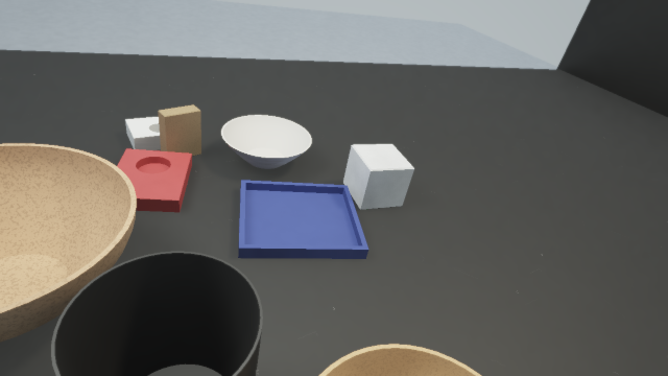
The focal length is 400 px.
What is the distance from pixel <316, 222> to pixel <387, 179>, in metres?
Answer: Approximately 0.092m.
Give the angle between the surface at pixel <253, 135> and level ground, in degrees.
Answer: Approximately 46°.
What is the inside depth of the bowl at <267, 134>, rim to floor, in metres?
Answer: Approximately 0.032m.
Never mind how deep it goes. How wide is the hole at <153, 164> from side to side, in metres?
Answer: Approximately 0.035m.
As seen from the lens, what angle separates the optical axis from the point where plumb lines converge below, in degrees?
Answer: Approximately 56°.
